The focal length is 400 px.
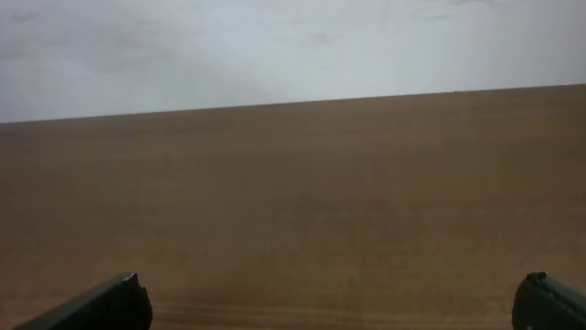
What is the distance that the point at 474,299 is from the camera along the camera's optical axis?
27.8cm

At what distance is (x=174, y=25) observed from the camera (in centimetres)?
60.4

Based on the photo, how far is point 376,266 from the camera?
1.050 ft

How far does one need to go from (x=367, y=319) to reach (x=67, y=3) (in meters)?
0.617

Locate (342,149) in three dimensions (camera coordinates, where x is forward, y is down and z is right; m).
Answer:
(0.487, -0.019, 0.062)

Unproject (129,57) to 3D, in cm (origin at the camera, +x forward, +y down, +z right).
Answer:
(64.3, -17.0, -25.4)

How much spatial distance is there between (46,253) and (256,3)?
398 mm

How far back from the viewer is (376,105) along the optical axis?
0.582 metres

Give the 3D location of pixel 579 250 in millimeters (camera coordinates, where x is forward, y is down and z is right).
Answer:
(297, 68, 226)

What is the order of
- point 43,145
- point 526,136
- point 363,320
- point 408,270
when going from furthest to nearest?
point 43,145 > point 526,136 > point 408,270 > point 363,320

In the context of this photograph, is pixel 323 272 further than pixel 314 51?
No

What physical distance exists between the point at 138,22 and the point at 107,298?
60.9 centimetres

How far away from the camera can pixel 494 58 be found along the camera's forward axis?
55.1cm

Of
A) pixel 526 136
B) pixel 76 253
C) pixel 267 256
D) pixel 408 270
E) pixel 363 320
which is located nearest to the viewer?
pixel 363 320

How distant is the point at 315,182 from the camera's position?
0.436 metres

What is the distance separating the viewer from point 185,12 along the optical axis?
1.937 ft

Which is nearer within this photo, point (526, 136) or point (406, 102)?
point (526, 136)

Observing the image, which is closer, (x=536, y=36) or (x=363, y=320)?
(x=363, y=320)

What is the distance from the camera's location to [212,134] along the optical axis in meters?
0.577

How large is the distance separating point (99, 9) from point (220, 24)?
18.5 centimetres

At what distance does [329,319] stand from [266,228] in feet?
0.394

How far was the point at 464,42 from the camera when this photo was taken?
21.52 inches

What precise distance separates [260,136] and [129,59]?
265 millimetres
